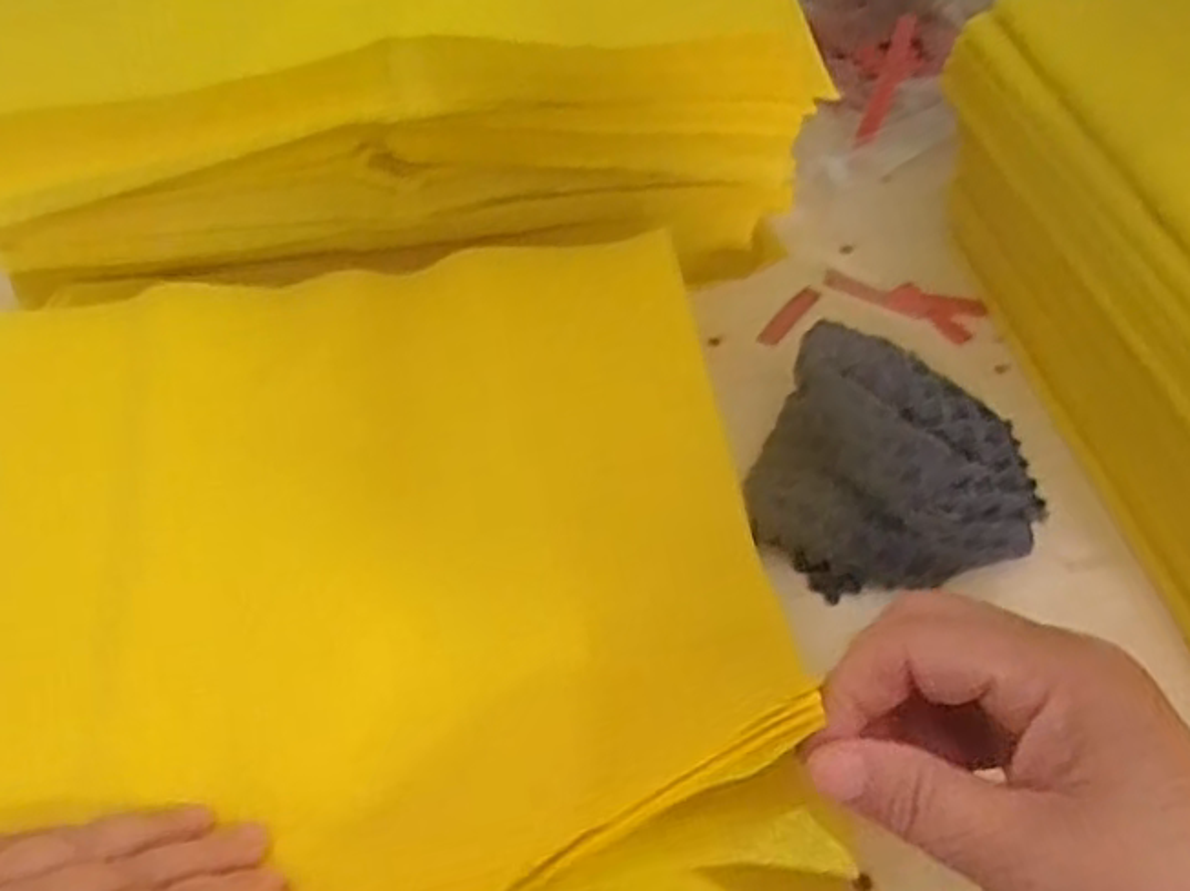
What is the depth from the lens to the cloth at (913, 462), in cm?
42.2
